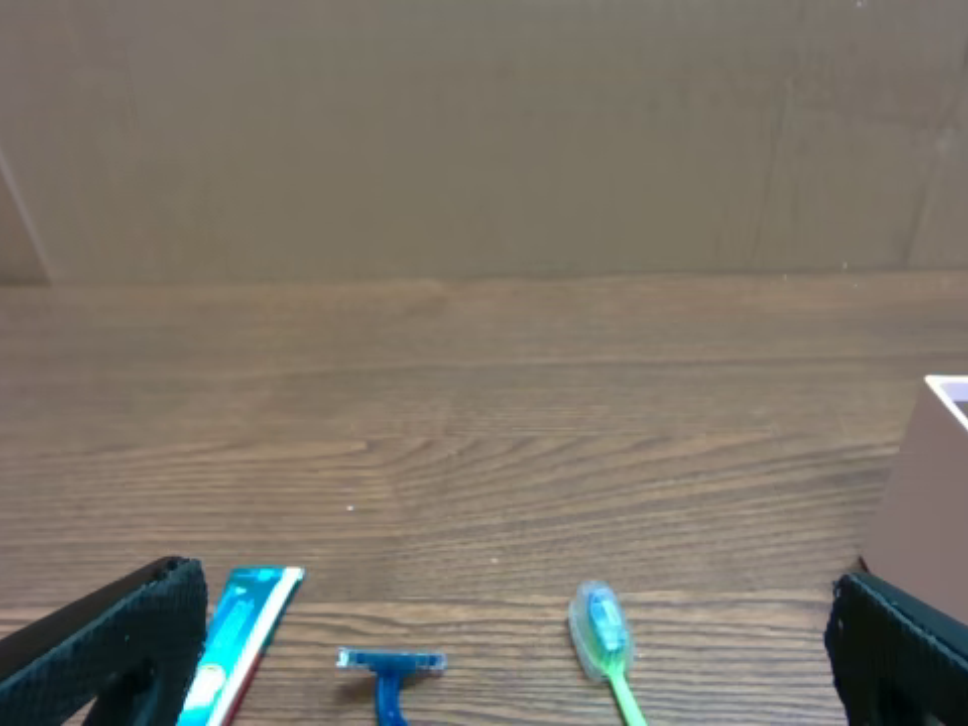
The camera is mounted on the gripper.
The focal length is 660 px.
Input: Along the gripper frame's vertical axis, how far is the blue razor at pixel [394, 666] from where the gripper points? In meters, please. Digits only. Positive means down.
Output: 0.145
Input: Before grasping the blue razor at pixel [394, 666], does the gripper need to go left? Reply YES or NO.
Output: YES
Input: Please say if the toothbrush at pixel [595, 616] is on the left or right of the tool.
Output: right
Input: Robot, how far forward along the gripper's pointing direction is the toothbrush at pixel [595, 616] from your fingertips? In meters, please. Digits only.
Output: 0.120
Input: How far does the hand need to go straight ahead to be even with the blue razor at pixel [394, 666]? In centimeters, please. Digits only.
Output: 10.5
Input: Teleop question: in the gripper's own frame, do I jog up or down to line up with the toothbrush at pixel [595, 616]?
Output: down
